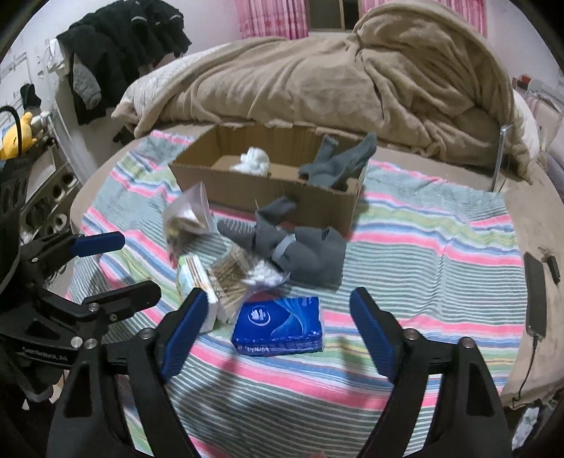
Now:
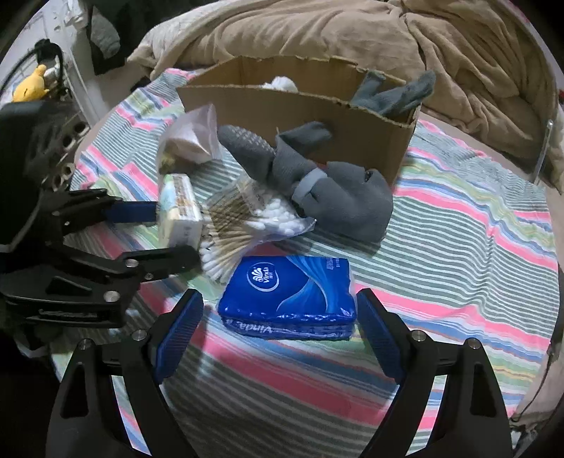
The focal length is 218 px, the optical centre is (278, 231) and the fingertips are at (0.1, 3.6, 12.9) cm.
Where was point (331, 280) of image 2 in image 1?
[305, 313]
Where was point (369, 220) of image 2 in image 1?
[328, 267]
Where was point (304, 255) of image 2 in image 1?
[286, 297]
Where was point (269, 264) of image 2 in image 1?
[262, 307]
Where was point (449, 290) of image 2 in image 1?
[401, 307]
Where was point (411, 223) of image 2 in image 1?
[365, 261]
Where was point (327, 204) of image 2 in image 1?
[296, 261]
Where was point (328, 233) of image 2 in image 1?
[301, 280]
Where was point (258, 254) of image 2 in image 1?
[254, 301]
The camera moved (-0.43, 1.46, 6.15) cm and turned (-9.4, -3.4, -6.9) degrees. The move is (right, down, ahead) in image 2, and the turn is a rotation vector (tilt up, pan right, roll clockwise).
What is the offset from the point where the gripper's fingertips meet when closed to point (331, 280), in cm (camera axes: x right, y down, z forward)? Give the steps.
Same point in image 1: (305, 313)
Lens distortion: too large to triangulate
Depth ~ 11.9 cm
Right of the camera ~ 3.0 cm
Down from the camera ~ 2.8 cm
From the fingertips = (right, down, depth) - fingertips = (3.0, 2.8, 11.9) - (0.1, 3.6, 12.9) = (2.9, -0.8, -1.0) cm
Between the fingers? maybe
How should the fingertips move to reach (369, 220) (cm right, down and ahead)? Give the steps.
Same point in image 1: (328, 267)
Lens distortion: too large to triangulate
Depth ~ 12.4 cm
Right of the camera ~ 5.5 cm
Down from the camera ~ -0.6 cm
From the fingertips = (right, down, depth) - fingertips = (5.5, -0.6, 12.4) - (0.1, 3.6, 12.9) = (5.4, -4.2, -0.5) cm
Between the fingers? no
